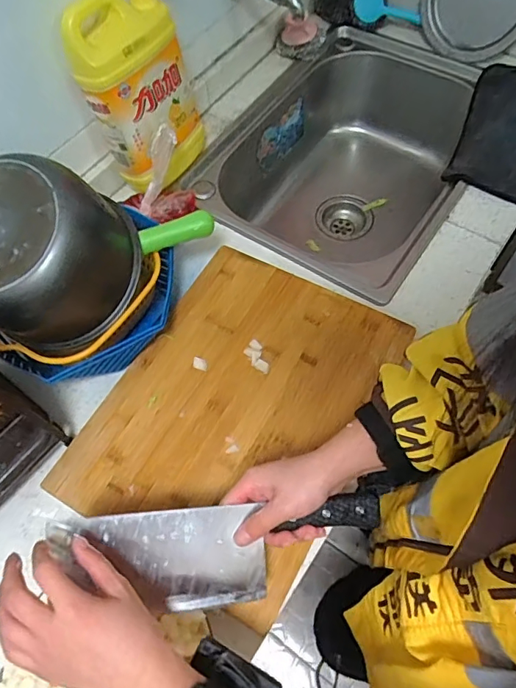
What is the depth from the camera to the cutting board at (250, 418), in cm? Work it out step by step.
Edge pixels: (410, 340), (229, 611)
True size across the view ~ 38.0 cm
Size in the image = sqrt((410 - 229)**2 + (611 - 340)**2) = 326 px
Focal length ~ 480 px
Distance from the camera = focal length * true size / size in the image = 480 * 38.0 / 326 = 56.0 cm
